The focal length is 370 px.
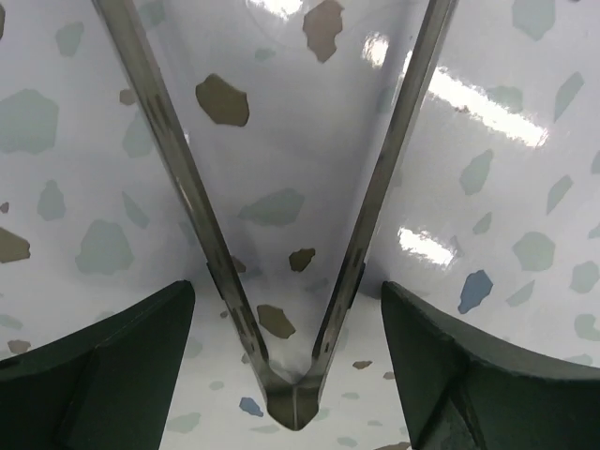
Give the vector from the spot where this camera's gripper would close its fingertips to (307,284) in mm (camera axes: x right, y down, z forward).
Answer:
(9, -1, 3)

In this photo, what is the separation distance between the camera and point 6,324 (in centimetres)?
16.1

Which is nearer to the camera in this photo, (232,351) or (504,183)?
(504,183)

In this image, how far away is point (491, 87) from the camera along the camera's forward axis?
0.388ft

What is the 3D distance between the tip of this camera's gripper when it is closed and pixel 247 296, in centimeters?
1.8

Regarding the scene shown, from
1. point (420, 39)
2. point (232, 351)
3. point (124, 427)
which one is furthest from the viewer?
point (232, 351)

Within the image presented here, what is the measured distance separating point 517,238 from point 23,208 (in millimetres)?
190

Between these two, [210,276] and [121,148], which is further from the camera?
[210,276]

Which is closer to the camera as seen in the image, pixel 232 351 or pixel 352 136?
pixel 352 136

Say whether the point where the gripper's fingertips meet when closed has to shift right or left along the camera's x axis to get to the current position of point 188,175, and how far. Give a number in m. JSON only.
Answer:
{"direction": "left", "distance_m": 0.034}

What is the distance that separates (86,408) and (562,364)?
9.7 cm

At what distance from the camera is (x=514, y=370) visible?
64 mm

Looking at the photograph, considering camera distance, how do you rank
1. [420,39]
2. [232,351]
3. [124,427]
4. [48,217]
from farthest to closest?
1. [232,351]
2. [48,217]
3. [420,39]
4. [124,427]

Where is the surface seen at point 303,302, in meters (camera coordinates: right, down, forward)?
(-0.001, 0.031, 0.155)

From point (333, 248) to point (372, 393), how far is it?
0.271 ft

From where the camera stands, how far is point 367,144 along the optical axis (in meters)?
0.13

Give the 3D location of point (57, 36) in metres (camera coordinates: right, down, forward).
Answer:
(-0.077, -0.060, 0.113)

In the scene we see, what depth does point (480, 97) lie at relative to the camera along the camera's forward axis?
0.12 metres

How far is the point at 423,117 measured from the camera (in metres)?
0.12

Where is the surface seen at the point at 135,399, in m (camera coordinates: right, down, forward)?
(-0.045, 0.046, 0.096)

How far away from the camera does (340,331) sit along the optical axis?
16.1 centimetres

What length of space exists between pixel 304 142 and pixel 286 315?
7.5 centimetres

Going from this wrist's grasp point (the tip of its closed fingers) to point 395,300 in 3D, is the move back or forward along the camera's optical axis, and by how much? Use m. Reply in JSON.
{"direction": "back", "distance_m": 0.021}

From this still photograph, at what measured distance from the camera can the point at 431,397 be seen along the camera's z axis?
0.09 metres

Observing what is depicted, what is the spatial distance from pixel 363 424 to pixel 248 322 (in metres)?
0.09

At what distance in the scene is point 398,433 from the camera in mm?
190

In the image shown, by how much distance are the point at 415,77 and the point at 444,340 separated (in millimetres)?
81
